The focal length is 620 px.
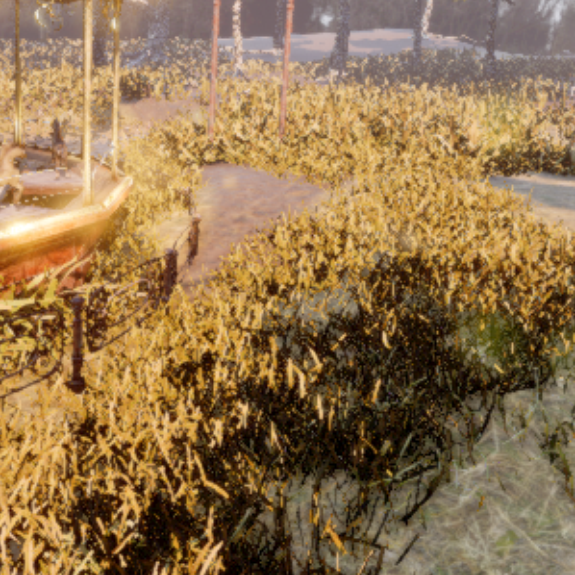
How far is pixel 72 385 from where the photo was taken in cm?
740

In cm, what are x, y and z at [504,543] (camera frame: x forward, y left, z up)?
(483, -155, -176)

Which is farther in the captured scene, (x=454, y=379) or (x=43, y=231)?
(x=43, y=231)

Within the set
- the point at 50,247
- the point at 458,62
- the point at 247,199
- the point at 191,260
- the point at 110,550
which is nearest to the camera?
the point at 110,550

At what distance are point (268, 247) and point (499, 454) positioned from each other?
5.94 m

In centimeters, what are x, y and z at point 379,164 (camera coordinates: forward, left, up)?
(1486, -228, 309)

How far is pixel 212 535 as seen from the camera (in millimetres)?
4595

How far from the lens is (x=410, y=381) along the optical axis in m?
6.80

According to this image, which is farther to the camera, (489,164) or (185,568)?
(489,164)

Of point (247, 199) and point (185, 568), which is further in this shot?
point (247, 199)

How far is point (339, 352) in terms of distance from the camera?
7.55 meters

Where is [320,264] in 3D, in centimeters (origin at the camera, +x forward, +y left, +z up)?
(874, -46, 38)

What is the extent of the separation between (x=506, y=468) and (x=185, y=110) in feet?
83.9

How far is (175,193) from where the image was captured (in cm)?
1347

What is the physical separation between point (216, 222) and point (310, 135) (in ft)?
18.1

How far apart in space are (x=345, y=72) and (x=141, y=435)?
55.8m

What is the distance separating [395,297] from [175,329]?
3038mm

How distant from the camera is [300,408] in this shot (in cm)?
647

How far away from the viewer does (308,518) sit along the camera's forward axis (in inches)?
195

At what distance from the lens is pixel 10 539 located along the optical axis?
552 centimetres

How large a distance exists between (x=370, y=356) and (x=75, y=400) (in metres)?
3.36

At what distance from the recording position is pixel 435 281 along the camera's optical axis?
27.2ft

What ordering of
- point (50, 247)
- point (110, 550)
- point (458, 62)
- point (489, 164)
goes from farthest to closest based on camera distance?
point (458, 62) > point (489, 164) > point (50, 247) > point (110, 550)
